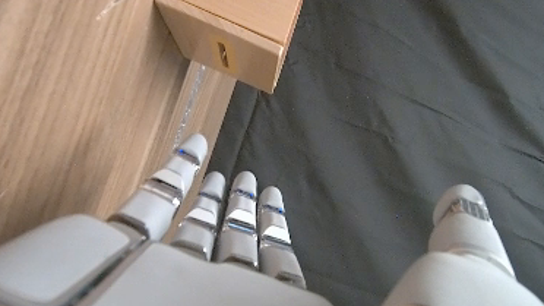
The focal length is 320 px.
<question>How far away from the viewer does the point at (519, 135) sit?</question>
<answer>69.0cm</answer>
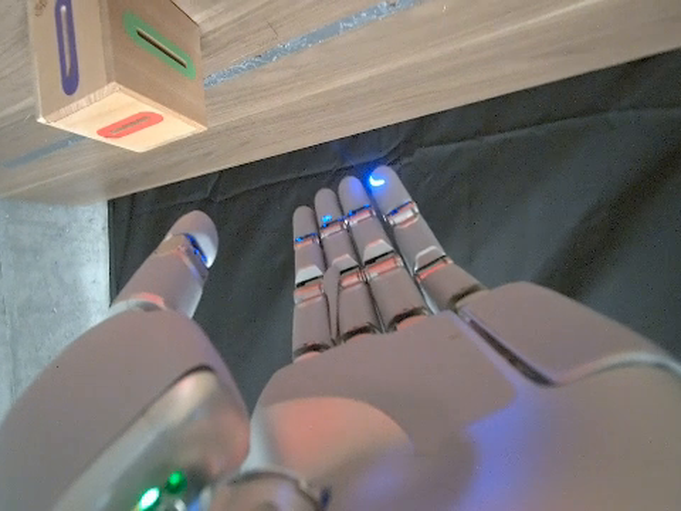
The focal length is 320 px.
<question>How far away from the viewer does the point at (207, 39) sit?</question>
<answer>30.1cm</answer>
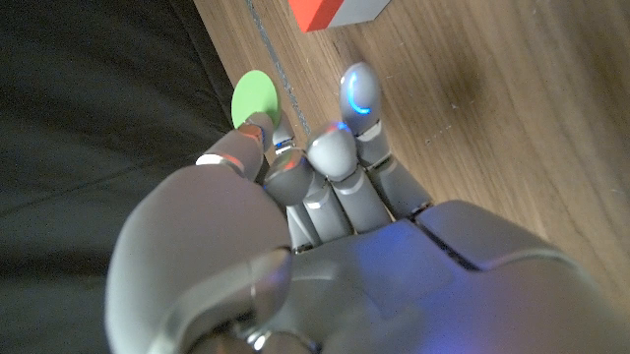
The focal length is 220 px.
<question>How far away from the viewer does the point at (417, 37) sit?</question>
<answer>18.1cm</answer>
